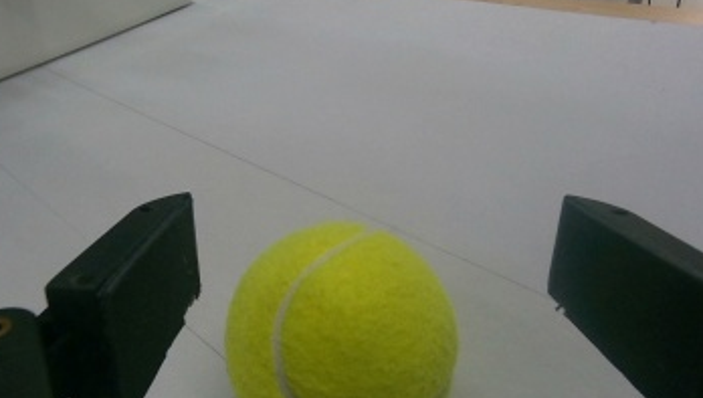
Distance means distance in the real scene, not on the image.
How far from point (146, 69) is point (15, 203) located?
17.5 cm

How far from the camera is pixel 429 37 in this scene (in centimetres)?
37.3

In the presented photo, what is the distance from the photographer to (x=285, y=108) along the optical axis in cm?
30.5

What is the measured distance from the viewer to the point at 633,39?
1.099ft

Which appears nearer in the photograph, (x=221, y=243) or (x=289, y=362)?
(x=289, y=362)

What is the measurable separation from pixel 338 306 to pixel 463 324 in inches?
3.00

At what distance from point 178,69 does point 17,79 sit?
0.16 m

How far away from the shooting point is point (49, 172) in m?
0.27

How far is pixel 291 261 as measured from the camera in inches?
4.83

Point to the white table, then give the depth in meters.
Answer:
(469, 106), 0.285 meters

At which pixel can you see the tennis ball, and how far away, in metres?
[340, 328], 0.109 metres

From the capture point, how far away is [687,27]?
0.34 meters

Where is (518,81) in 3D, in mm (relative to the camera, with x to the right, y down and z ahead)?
(113, -80, 303)

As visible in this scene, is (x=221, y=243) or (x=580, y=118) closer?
(x=221, y=243)

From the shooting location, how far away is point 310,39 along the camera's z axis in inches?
15.53

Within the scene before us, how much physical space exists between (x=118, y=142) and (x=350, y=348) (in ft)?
0.83

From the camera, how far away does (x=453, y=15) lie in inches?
15.93

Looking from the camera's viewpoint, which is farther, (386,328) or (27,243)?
(27,243)

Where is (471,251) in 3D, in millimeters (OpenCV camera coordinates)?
(53, 23, 195)
